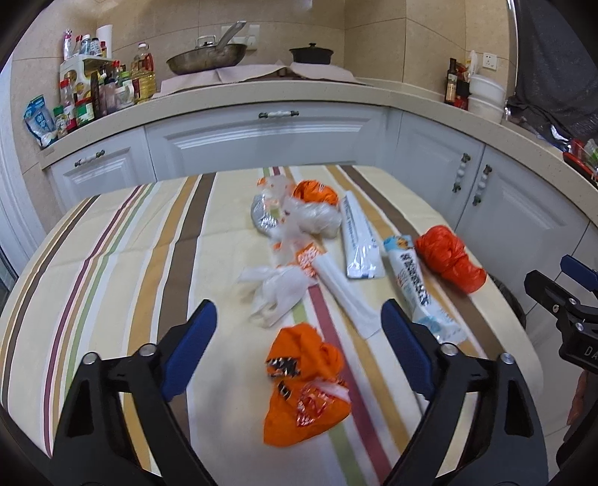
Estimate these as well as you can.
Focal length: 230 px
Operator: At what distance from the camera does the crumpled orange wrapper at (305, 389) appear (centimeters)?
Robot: 11.3 cm
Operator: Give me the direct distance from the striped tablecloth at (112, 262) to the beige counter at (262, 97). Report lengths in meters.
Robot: 0.537 m
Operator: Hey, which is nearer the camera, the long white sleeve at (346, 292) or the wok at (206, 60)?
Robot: The long white sleeve
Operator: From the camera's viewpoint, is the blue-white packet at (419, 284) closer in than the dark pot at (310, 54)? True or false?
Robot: True
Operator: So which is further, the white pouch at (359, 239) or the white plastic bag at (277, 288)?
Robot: The white pouch
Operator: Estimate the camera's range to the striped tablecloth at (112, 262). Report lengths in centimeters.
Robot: 22.6 cm
